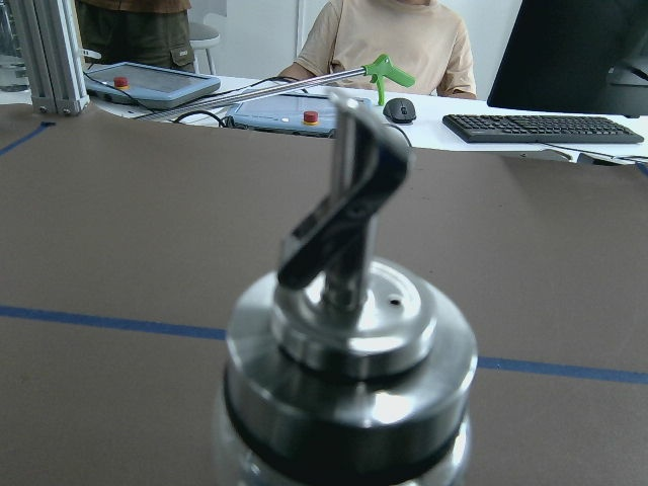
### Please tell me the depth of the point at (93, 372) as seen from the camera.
28.7cm

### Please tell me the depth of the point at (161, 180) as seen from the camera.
51.0cm

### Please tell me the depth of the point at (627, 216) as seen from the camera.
52.7cm

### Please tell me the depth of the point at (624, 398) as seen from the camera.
30.4cm

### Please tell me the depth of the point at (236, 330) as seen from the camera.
9.5cm

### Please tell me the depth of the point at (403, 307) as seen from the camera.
9.4cm

